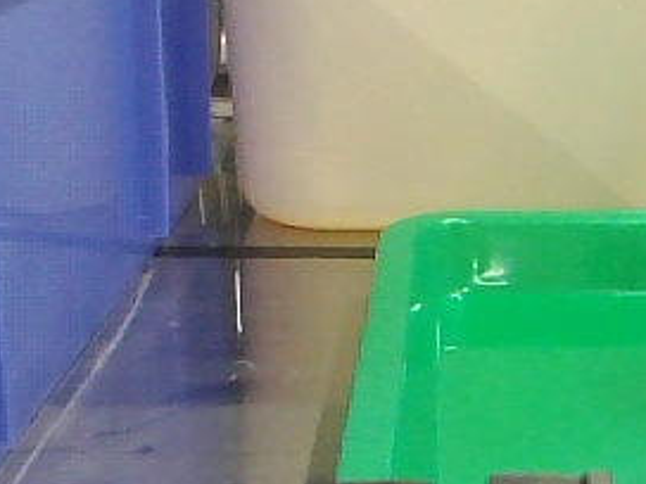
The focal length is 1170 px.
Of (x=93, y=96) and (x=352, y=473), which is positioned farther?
(x=93, y=96)

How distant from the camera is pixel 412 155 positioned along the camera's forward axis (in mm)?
529

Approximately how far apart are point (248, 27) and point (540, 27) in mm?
128

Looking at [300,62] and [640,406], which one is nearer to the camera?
[640,406]

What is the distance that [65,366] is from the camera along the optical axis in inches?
15.64

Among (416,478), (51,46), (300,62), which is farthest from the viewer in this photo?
(300,62)

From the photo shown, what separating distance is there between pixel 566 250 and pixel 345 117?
0.403 ft

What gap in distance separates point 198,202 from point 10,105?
0.253 meters

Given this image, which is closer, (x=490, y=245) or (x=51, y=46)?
(x=51, y=46)

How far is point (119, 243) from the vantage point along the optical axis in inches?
18.06

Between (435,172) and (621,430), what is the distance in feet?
0.667

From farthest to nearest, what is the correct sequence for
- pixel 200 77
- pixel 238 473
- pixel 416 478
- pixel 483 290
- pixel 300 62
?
pixel 200 77, pixel 300 62, pixel 483 290, pixel 238 473, pixel 416 478

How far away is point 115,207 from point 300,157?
0.110 metres

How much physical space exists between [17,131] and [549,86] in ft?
0.836

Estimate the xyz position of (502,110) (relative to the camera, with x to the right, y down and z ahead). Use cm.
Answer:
(8.0, -5.9, 51.7)

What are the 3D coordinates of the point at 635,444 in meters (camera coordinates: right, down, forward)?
(0.094, 0.061, 0.344)

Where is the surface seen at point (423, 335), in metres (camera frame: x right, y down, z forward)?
(0.035, 0.033, 0.412)

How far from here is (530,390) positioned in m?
0.382

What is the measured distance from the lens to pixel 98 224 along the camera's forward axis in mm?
431

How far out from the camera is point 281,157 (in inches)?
21.16

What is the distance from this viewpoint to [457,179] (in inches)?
20.91

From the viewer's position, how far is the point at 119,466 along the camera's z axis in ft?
1.129

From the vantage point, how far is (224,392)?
1.277 ft
